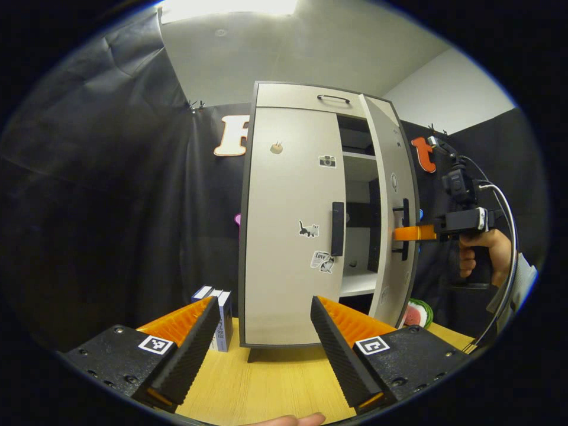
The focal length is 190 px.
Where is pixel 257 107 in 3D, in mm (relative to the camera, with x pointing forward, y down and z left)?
(490, -363, 72)

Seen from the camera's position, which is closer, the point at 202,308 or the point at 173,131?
the point at 202,308

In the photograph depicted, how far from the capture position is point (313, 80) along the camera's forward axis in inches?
71.65

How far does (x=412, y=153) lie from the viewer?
36.44 inches

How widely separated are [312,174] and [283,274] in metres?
0.294

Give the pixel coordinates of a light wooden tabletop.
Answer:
(267, 384)

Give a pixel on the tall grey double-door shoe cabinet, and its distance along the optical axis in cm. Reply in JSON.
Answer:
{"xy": [296, 97], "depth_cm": 50.4}

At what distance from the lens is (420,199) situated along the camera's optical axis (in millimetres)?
899

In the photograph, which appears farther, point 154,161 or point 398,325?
point 154,161

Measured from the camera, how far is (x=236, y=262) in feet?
2.849

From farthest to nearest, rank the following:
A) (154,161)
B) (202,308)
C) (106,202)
(154,161) > (106,202) > (202,308)

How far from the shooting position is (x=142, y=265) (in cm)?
56.4

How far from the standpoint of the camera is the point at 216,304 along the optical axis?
0.436 feet

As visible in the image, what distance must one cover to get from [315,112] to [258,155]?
0.247 meters

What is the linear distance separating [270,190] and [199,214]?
0.563m

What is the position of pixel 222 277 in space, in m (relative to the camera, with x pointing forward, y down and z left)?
(0.853, 0.363, 0.302)

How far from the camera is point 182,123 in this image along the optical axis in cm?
79.8

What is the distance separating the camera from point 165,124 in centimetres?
63.0

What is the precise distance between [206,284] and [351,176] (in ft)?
2.956
